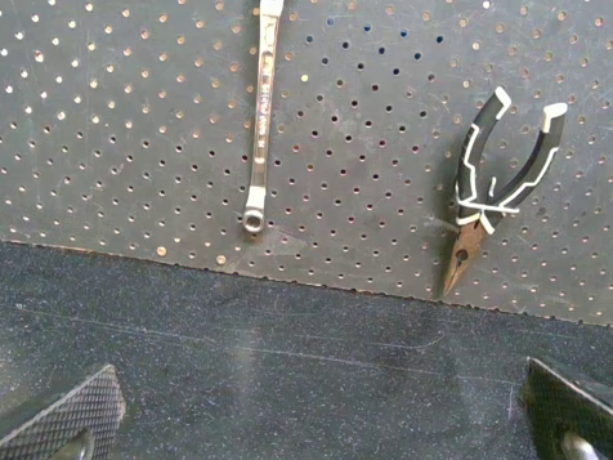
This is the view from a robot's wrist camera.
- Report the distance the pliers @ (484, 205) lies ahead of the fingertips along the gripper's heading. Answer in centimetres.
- 21.5 cm
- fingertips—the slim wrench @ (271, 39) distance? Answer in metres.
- 0.251 m
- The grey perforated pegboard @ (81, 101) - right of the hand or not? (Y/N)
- N
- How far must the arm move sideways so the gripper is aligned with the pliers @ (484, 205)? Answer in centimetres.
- right 11.1 cm
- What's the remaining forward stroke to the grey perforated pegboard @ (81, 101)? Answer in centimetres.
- 24.7 cm
